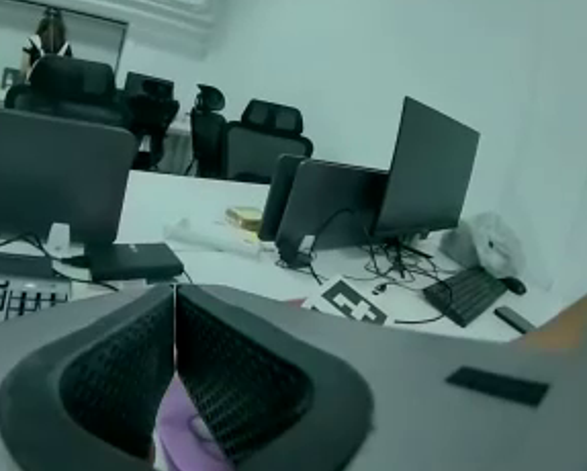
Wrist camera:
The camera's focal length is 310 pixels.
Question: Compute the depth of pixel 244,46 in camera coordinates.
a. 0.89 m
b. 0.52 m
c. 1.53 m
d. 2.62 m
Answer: d

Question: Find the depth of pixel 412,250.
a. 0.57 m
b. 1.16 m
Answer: b

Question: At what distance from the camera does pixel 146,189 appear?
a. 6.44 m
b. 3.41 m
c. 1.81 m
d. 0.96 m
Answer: d

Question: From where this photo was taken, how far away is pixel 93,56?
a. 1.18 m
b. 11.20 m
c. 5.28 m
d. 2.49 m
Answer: d

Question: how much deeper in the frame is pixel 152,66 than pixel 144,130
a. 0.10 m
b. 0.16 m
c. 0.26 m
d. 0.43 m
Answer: d

